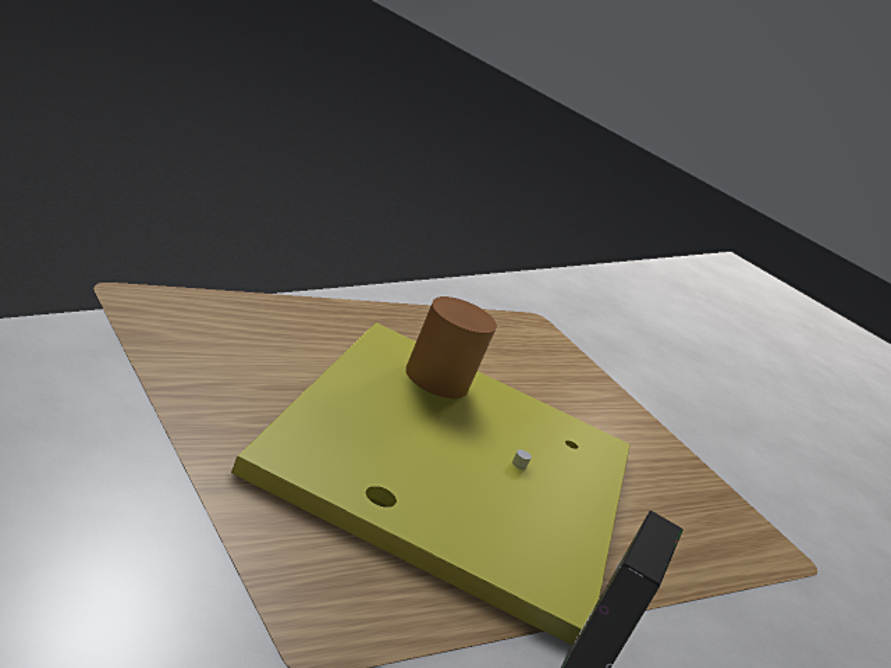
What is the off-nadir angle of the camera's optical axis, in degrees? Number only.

66

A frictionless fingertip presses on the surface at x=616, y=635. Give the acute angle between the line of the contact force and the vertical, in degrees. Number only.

90

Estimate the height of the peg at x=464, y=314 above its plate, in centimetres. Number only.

4.4

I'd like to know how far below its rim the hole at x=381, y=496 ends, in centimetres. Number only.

0.8

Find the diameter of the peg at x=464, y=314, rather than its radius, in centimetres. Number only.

3.9

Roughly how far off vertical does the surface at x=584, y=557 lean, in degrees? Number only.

90

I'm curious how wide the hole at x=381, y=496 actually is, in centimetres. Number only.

1.5

